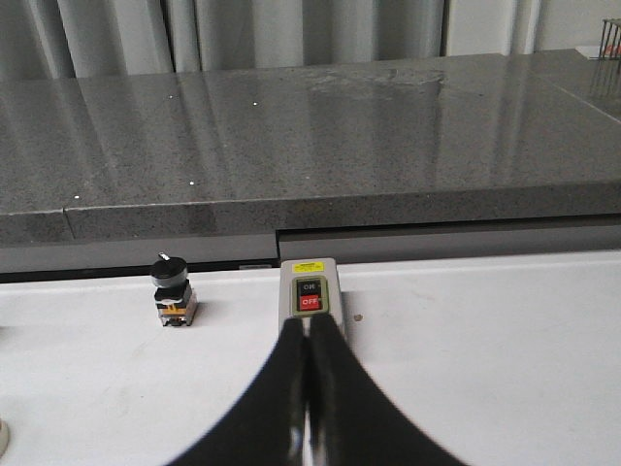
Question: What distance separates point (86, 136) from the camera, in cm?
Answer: Around 70.8 cm

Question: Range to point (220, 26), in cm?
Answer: Around 101.3 cm

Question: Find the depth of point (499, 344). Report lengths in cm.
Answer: Around 44.0 cm

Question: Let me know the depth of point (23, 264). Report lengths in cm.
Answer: Around 56.6 cm

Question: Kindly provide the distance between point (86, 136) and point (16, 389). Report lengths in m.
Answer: Around 0.398 m

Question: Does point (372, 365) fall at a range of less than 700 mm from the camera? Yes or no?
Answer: Yes

